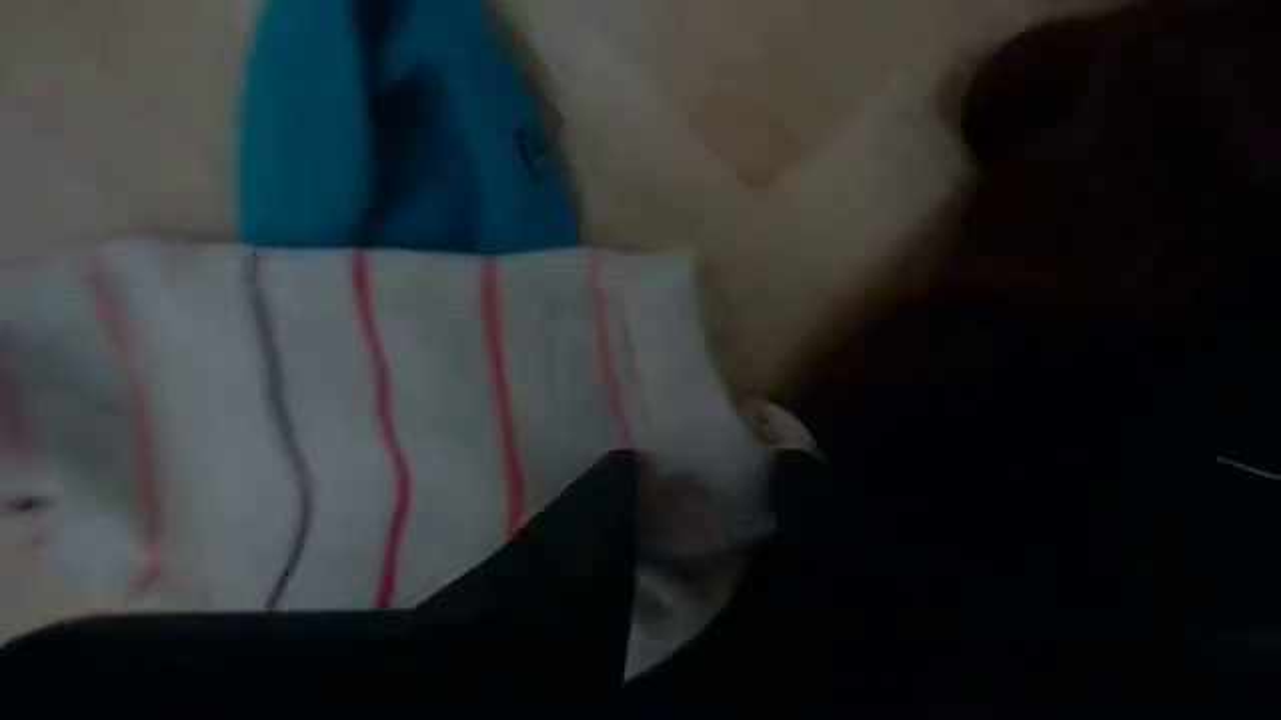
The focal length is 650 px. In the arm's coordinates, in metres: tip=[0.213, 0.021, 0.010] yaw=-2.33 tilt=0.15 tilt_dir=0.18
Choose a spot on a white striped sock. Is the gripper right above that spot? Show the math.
White striped sock: at (699, 509)
Going straight down, the gripper lands at: (708, 473)
Error right in the image ≈ -0.001 m
Error up in the image ≈ -0.004 m
Image right, in the arm's axes = (cos(yaw), sin(yaw)) = (cos(-2.33), sin(-2.33)) = (-0.688, -0.725)
Image up, in the arm's axes = (-sin(yaw), cos(yaw)) = (0.725, -0.688)
Move = error right * image right + error up * image up = -0.001 * (-0.688, -0.725) + (-0.004) * (0.725, -0.688) = (-0.002, 0.003) m
New position = tip + move = (0.213, 0.021) + (-0.002, 0.003) = (0.211, 0.024) m
Distance to move = sqrt((-0.002)^2 + 0.003^2) = 0.004 m
Lined up (within 0.02 m)? 0.004 < 0.02, so yes
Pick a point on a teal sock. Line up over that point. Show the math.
Teal sock: at (401, 139)
Going straight down, the gripper lands at: (708, 473)
Error right in the image ≈ -0.050 m
Error up in the image ≈ 0.054 m
Image right, in the arm's axes = (cos(yaw), sin(yaw)) = (cos(-2.33), sin(-2.33)) = (-0.688, -0.725)
Image up, in the arm's axes = (-sin(yaw), cos(yaw)) = (0.725, -0.688)
Move = error right * image right + error up * image up = -0.050 * (-0.688, -0.725) + 0.054 * (0.725, -0.688) = (0.074, -0.001) m
New position = tip + move = (0.213, 0.021) + (0.074, -0.001) = (0.287, 0.020) m
Distance to move = sqrt(0.074^2 + (-0.001)^2) = 0.074 m
Lined up already (within 0.02 m)? 0.074 >= 0.02, so no
